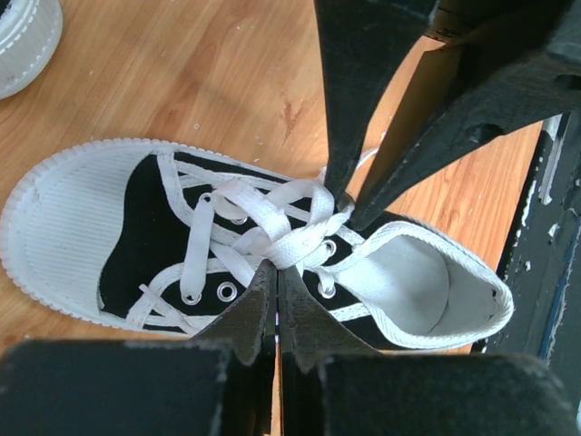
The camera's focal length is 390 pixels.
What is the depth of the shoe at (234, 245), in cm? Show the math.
Actual span ≈ 22.6 cm
Edge pixels: (1, 219), (494, 274)
Span in the image = sqrt((494 - 1)^2 + (274 - 219)^2) = 496 px
Depth = focal length * actual span / span in the image = 390 * 22.6 / 496 = 17.8 cm
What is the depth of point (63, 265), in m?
0.16
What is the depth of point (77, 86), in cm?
20.7
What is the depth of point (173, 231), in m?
0.18
